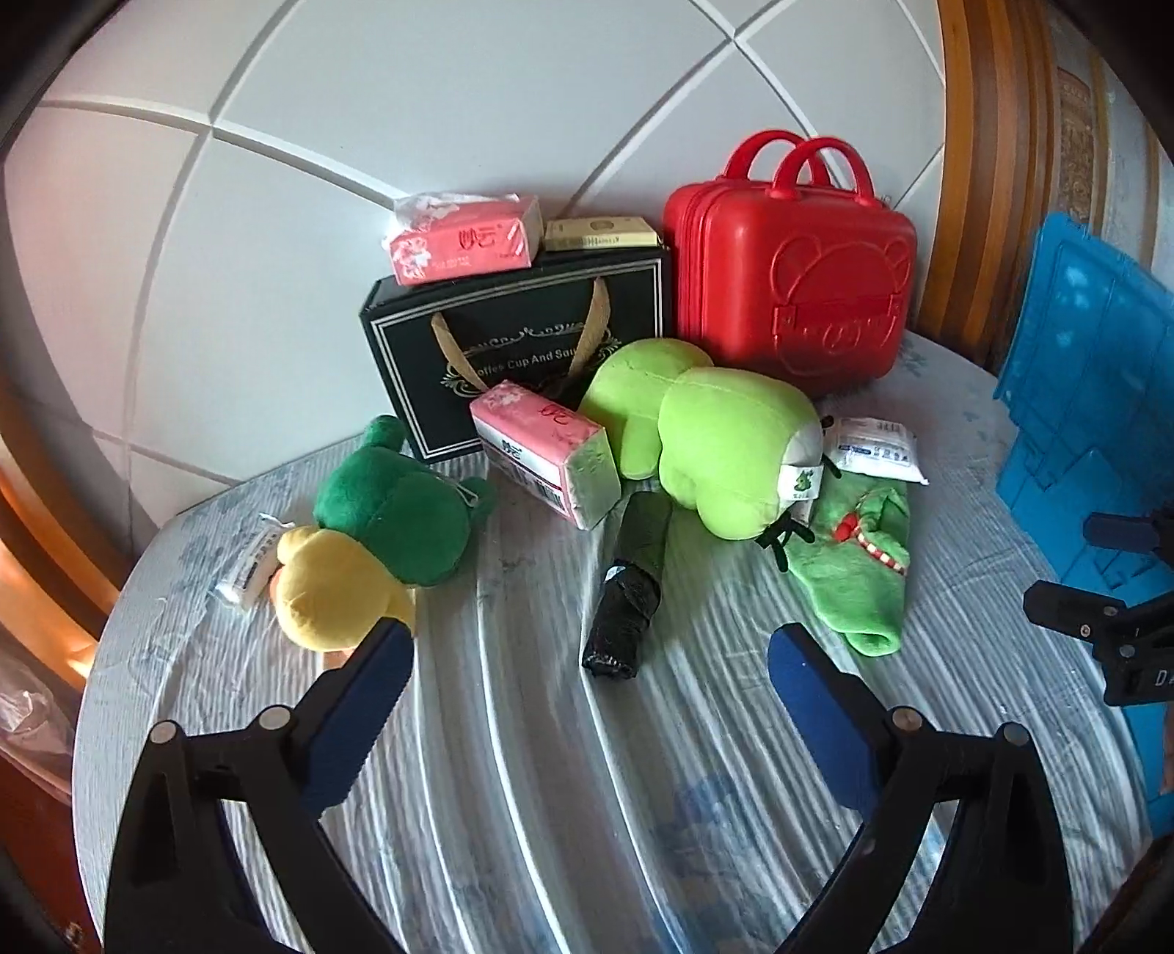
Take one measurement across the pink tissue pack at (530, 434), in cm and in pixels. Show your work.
Actual span ≈ 14.5 cm
Edges: (479, 396), (618, 499)
Apparent span = √((618 - 479)² + (499 - 396)²) = 173 px
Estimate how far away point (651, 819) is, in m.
0.215
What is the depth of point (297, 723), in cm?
6.6
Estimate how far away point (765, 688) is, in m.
0.265
